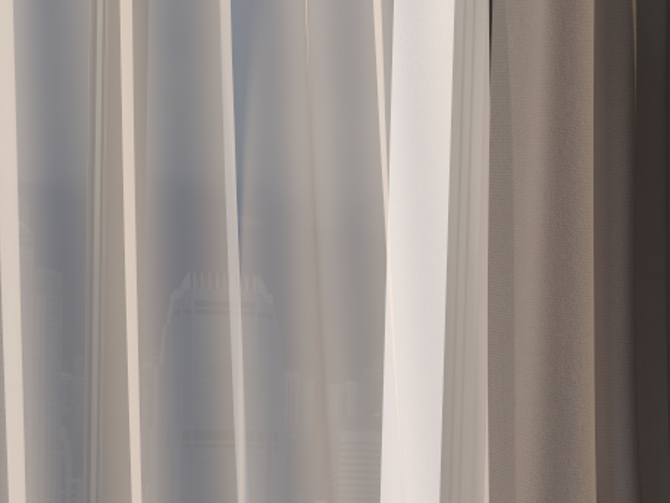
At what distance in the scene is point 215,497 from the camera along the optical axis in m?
1.83

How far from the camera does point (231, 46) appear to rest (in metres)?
1.84

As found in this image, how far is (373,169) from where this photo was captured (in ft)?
6.77

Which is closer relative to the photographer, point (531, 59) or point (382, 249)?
point (382, 249)

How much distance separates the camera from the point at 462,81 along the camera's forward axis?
7.40ft

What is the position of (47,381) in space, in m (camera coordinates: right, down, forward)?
(-0.38, 0.17, 1.71)

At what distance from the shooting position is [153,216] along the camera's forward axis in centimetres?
184

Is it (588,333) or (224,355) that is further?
(588,333)

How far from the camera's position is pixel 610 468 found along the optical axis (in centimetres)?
239

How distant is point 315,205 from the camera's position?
2017 millimetres

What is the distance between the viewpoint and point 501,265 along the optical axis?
2293 millimetres

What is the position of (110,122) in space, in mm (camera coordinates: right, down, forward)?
(-287, -164, 1678)

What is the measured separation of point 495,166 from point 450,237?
167mm

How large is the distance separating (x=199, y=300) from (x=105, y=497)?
0.31 meters

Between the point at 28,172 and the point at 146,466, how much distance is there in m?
0.45

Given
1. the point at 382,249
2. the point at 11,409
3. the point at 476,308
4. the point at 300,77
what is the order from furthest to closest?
the point at 476,308 → the point at 382,249 → the point at 300,77 → the point at 11,409

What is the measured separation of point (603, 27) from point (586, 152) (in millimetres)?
245

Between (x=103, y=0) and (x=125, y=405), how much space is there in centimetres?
52

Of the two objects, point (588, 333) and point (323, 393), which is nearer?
point (323, 393)

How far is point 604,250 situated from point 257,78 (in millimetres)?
813

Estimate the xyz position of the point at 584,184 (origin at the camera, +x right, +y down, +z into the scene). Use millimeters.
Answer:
(454, -121, 2362)

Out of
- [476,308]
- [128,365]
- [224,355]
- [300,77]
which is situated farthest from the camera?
[476,308]

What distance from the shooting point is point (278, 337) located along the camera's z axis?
1960mm
